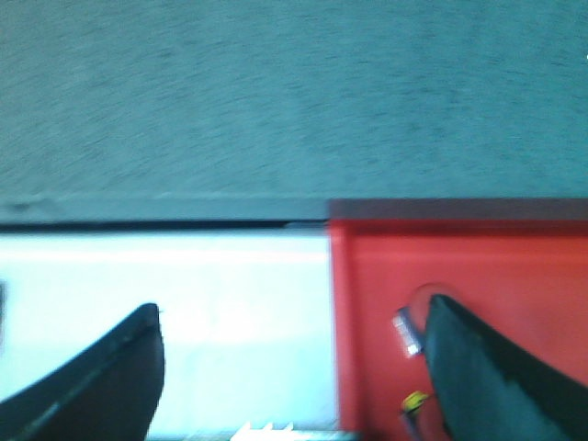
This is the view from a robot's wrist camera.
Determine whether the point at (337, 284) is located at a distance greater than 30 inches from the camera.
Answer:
No
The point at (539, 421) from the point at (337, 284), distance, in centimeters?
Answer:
30 centimeters
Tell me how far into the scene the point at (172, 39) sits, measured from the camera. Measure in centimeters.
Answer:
40 centimeters
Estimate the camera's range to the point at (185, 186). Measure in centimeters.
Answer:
34 centimeters
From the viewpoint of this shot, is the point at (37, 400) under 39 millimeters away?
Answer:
No
